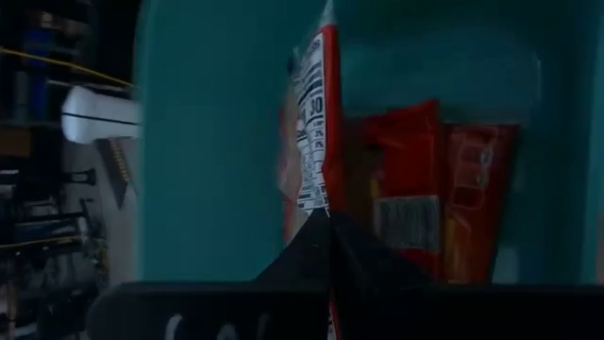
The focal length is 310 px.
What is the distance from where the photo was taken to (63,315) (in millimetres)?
3054

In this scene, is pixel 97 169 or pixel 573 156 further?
pixel 97 169

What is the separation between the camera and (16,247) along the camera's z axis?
286.0 cm

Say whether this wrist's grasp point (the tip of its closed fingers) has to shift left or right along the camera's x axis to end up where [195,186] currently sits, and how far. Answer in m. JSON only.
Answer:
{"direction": "left", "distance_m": 0.077}

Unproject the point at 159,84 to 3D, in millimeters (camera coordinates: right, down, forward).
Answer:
(-81, -50, 171)

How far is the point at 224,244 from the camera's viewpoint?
19.9cm

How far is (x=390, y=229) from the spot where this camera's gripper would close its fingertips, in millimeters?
51

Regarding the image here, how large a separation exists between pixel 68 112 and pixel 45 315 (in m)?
2.342

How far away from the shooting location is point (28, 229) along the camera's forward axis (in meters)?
2.960

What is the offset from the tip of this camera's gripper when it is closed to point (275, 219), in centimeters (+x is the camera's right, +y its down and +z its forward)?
(-3.1, 1.4, 10.8)

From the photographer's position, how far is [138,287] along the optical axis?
0.114ft

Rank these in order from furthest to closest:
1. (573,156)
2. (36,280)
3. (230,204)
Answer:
(36,280)
(230,204)
(573,156)

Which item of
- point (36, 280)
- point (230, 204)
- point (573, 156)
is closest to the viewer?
point (573, 156)

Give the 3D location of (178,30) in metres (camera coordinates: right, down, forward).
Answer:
(-0.067, -0.076, 0.163)

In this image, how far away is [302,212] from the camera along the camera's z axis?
0.425ft

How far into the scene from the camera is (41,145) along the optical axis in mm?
3988

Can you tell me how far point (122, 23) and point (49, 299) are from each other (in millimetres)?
2912

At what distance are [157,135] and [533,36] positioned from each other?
0.197 metres

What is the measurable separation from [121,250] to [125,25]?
83.31 inches

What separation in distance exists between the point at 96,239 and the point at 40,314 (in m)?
0.806

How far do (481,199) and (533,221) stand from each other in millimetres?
26

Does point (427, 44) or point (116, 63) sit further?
point (116, 63)

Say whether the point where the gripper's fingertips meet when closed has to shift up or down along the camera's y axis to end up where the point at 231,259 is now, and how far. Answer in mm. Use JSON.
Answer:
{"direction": "down", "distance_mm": 38}

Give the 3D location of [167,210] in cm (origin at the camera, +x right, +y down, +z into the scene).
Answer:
(-8.1, 2.2, 18.0)

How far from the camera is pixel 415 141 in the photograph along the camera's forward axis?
0.153m

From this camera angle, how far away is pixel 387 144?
160 millimetres

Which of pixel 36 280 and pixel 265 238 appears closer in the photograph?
pixel 265 238
